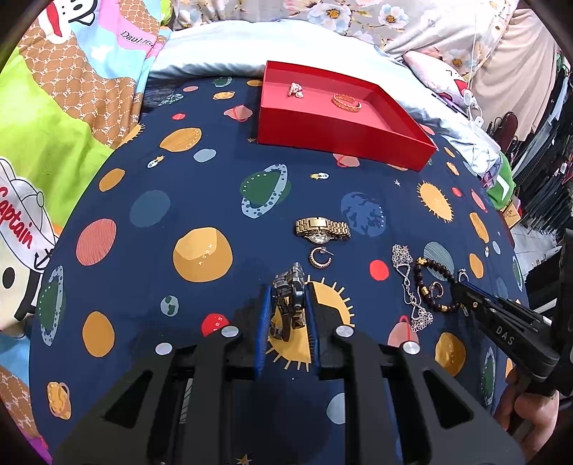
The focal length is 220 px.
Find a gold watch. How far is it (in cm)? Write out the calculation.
Location: (322, 229)
Edge pixels: (294, 231), (349, 231)
Apparent span = 349 - 294 = 55 px
Real span ~ 4.8 cm
Distance from the camera = focal length * real span / apparent span = 220 * 4.8 / 55 = 19.2 cm
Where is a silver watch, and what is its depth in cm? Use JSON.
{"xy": [288, 300], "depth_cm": 11.4}
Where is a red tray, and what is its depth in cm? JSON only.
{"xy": [344, 138], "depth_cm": 23.4}
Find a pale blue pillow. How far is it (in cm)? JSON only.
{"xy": [214, 54], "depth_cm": 34.5}
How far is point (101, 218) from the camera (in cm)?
15.3
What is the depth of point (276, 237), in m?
0.177
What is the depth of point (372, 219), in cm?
20.7
